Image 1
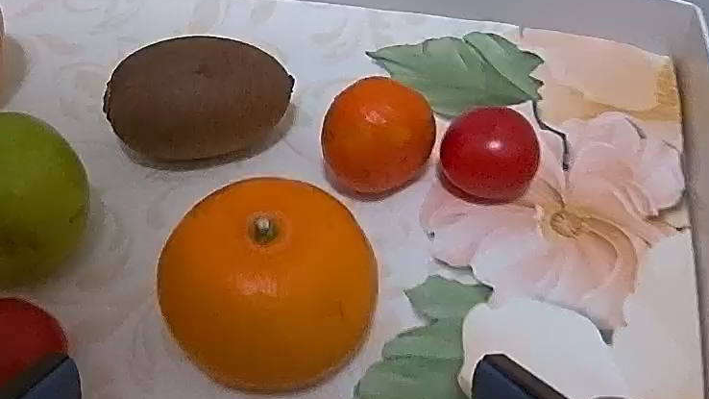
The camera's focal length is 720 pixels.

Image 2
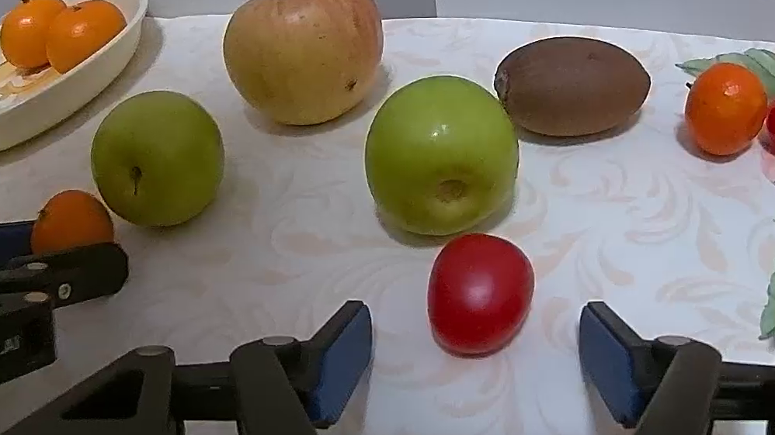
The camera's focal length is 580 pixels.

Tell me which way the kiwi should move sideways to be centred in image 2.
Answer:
left
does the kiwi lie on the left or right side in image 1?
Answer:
left
